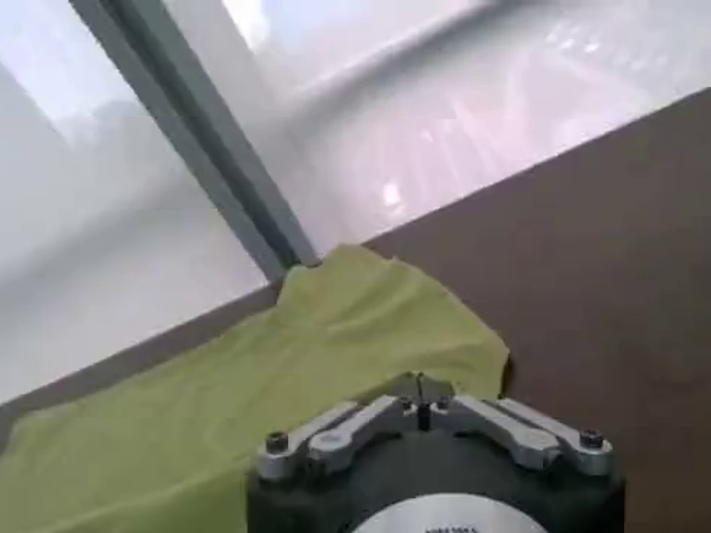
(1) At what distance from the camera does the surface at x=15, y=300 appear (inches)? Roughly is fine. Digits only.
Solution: 32
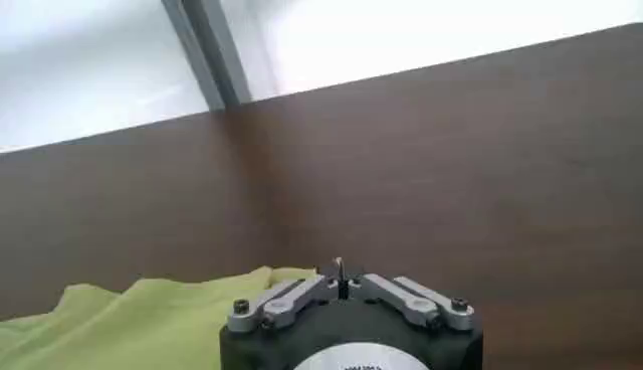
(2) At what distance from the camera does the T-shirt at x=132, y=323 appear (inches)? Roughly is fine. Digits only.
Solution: 9
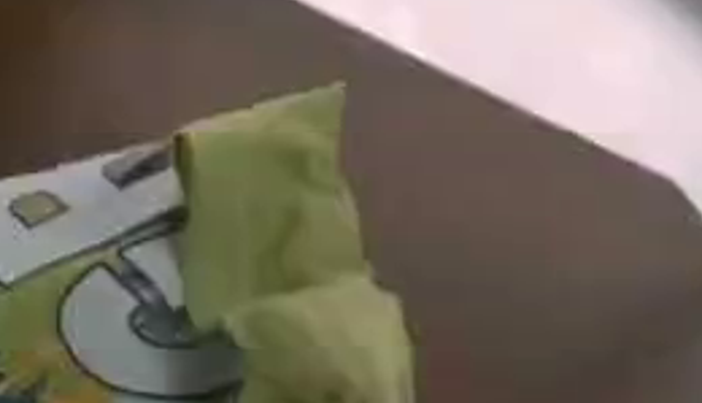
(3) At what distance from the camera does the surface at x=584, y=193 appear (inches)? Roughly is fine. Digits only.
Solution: 27
